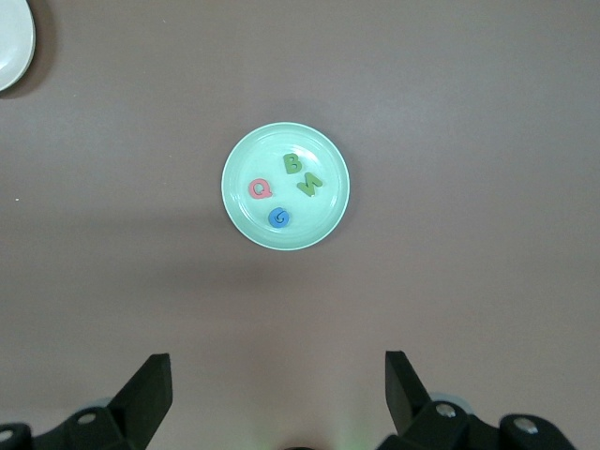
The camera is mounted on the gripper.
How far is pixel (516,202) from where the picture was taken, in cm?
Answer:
58.0 cm.
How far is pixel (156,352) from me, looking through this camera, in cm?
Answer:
64.4 cm.
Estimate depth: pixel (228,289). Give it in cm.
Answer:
61.9 cm.
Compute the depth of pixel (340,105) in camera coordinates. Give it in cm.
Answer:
56.0 cm.
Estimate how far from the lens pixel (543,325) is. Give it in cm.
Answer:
61.7 cm.
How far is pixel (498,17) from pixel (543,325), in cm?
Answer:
50.3 cm.
